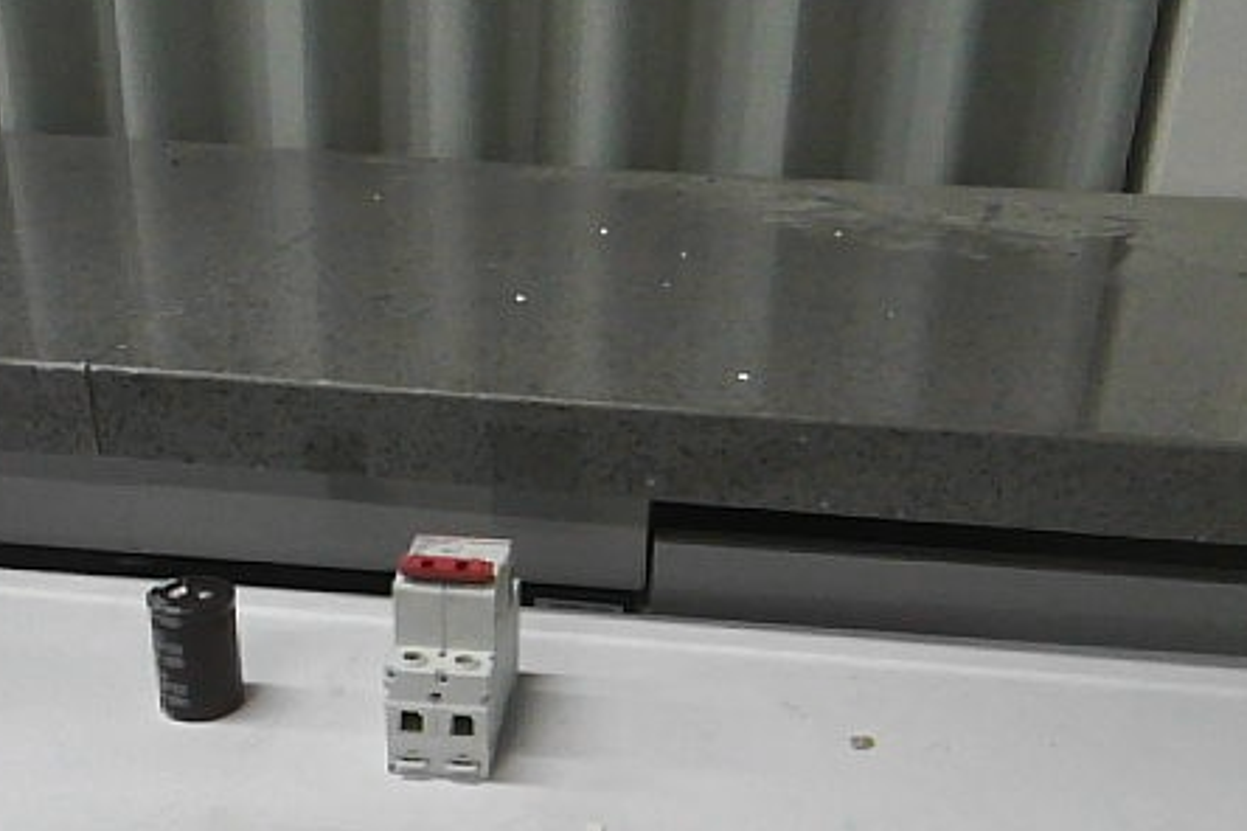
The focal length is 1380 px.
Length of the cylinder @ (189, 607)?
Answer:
5.3 cm
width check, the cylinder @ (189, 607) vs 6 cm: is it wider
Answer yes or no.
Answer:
no
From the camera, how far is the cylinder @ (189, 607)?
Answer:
49.2 cm
